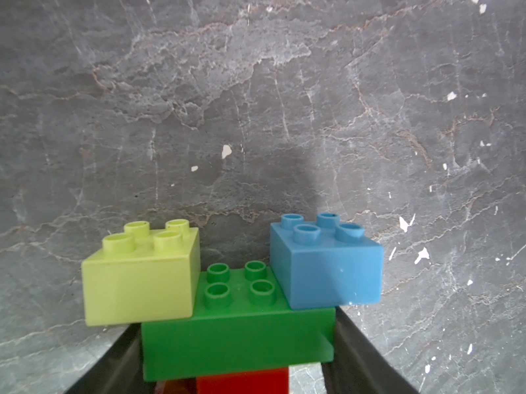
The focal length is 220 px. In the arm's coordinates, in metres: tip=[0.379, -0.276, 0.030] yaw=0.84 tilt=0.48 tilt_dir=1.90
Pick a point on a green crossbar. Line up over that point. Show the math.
Green crossbar: at (234, 344)
Going straight down, the gripper lands at: (241, 313)
Error right in the image ≈ -0.008 m
Error up in the image ≈ 0.005 m, after correcting for the viewing angle (in raw pixels, the point is below the landing spot)
Image right, in the arm's axes = (cos(yaw), sin(yaw)) = (cos(0.84), sin(0.84)) = (0.667, 0.745)
Image up, in the arm's axes = (-sin(yaw), cos(yaw)) = (-0.745, 0.667)
Move = error right × image right + error up × image up = -0.008 × (0.667, 0.745) + 0.005 × (-0.745, 0.667) = (-0.009, -0.003) m
New position = tip + move = (0.379, -0.276) + (-0.009, -0.003) = (0.370, -0.279) m
Distance to move = √((-0.009)² + (-0.003)²) = 0.009 m
Lined up already (within 0.02 m)? 0.009 < 0.02, so yes
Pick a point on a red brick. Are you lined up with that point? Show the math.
Red brick: at (242, 381)
Going straight down, the gripper lands at: (241, 313)
Error right in the image ≈ -0.006 m
Error up in the image ≈ -0.010 m
Image right, in the arm's axes = (cos(yaw), sin(yaw)) = (cos(0.84), sin(0.84)) = (0.667, 0.745)
Image up, in the arm's axes = (-sin(yaw), cos(yaw)) = (-0.745, 0.667)
Move = error right × image right + error up × image up = -0.006 × (0.667, 0.745) + (-0.010) × (-0.745, 0.667) = (0.003, -0.011) m
New position = tip + move = (0.379, -0.276) + (0.003, -0.011) = (0.382, -0.287) m
Distance to move = √(0.003² + (-0.011)²) = 0.011 m
Lined up (within 0.02 m)? 0.011 < 0.02, so yes
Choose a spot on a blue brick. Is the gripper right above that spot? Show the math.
Blue brick: at (329, 269)
Going straight down, the gripper lands at: (241, 313)
Error right in the image ≈ 0.023 m
Error up in the image ≈ 0.026 m
Image right, in the arm's axes = (cos(yaw), sin(yaw)) = (cos(0.84), sin(0.84)) = (0.667, 0.745)
Image up, in the arm's axes = (-sin(yaw), cos(yaw)) = (-0.745, 0.667)
Move = error right × image right + error up × image up = 0.023 × (0.667, 0.745) + 0.026 × (-0.745, 0.667) = (-0.004, 0.034) m
New position = tip + move = (0.379, -0.276) + (-0.004, 0.034) = (0.375, -0.242) m
Distance to move = √((-0.004)² + 0.034²) = 0.034 m
Lined up (within 0.02 m)? 0.034 ≥ 0.02, so no
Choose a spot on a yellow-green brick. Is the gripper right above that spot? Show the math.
Yellow-green brick: at (138, 286)
Going straight down, the gripper lands at: (241, 313)
Error right in the image ≈ -0.036 m
Error up in the image ≈ 0.024 m
Image right, in the arm's axes = (cos(yaw), sin(yaw)) = (cos(0.84), sin(0.84)) = (0.667, 0.745)
Image up, in the arm's axes = (-sin(yaw), cos(yaw)) = (-0.745, 0.667)
Move = error right × image right + error up × image up = -0.036 × (0.667, 0.745) + 0.024 × (-0.745, 0.667) = (-0.042, -0.011) m
New position = tip + move = (0.379, -0.276) + (-0.042, -0.011) = (0.337, -0.287) m
Distance to move = √((-0.042)² + (-0.011)²) = 0.043 m
Lined up (within 0.02 m)? 0.043 ≥ 0.02, so no
